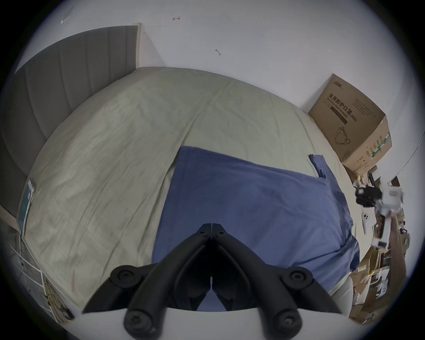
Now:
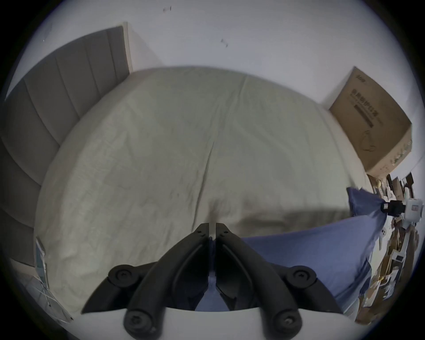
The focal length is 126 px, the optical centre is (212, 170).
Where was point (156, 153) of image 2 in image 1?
[160, 114]
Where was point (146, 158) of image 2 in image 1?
[153, 116]
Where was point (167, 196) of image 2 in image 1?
[166, 135]
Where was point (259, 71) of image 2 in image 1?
[244, 76]
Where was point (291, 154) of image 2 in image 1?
[260, 127]
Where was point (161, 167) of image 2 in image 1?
[163, 120]
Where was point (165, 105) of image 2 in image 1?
[167, 91]
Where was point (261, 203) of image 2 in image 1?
[233, 146]
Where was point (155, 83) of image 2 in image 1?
[159, 77]
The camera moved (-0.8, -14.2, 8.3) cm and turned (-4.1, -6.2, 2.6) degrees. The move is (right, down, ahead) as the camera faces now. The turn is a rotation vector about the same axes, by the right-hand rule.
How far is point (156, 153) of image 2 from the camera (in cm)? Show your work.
Same point in image 1: (160, 114)
Lens distortion: too large to triangulate
Depth ≈ 23.5 cm
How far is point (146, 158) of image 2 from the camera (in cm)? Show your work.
Same point in image 1: (153, 116)
Lens distortion: too large to triangulate
Depth ≈ 22.6 cm
